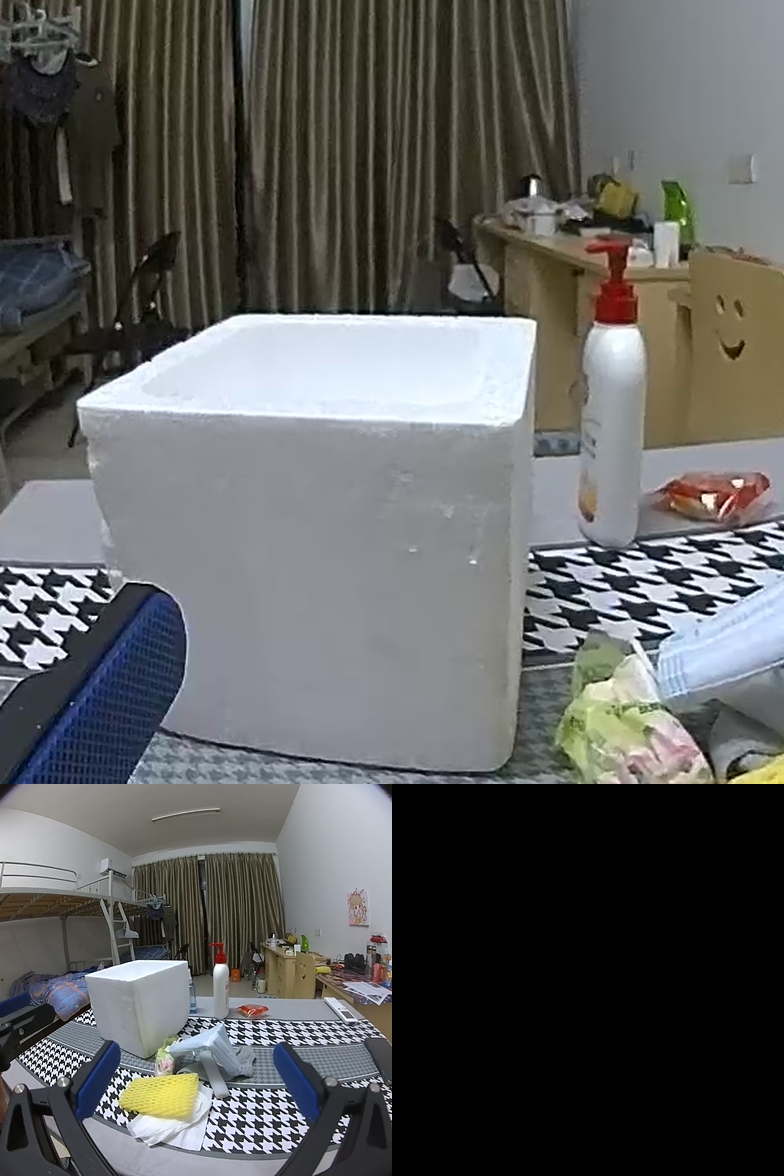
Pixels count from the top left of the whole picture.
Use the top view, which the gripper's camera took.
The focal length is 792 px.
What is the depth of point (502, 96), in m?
3.895
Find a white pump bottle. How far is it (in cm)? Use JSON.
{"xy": [613, 415], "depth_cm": 49.5}
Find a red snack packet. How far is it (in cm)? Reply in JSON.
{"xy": [717, 495], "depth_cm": 55.0}
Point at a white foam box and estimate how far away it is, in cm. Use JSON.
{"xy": [318, 530], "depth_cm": 27.9}
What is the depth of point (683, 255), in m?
2.380
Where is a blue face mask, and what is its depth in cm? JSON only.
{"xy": [762, 627], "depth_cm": 29.1}
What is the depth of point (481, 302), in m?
3.364
